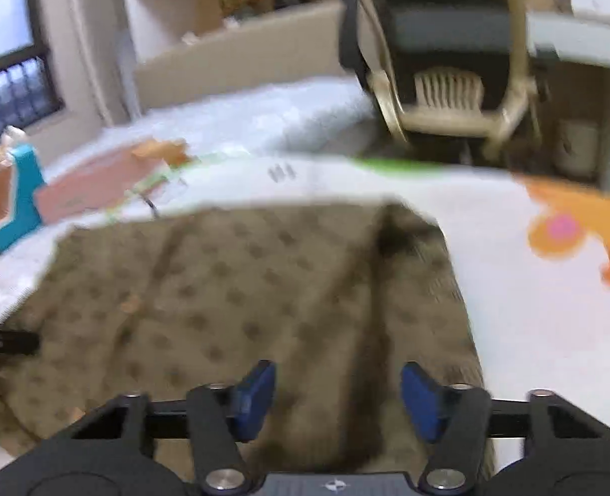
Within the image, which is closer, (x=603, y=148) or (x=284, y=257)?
(x=284, y=257)

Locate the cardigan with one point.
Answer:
[210,283]

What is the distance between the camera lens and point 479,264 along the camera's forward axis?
0.235 metres

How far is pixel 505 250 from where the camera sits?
0.785 feet

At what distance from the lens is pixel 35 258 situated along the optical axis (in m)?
0.465

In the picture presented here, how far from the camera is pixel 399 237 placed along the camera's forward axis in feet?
0.775

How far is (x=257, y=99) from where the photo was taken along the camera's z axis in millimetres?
1210

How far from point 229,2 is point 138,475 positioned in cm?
210.6

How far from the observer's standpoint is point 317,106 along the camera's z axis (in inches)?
35.83

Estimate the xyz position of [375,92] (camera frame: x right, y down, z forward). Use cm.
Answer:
(20.3, -47.5, 106.1)

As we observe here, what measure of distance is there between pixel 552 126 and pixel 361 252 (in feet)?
5.960

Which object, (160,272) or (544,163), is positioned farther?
(544,163)

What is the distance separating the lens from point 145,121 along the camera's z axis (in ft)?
5.131

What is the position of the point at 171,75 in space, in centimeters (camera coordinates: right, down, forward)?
(-71.4, -92.2, 176.3)

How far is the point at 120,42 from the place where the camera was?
86.85 inches

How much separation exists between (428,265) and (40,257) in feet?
1.736

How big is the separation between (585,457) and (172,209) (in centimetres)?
41.7

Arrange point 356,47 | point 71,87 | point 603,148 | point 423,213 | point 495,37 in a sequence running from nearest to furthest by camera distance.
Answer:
point 423,213
point 495,37
point 356,47
point 603,148
point 71,87
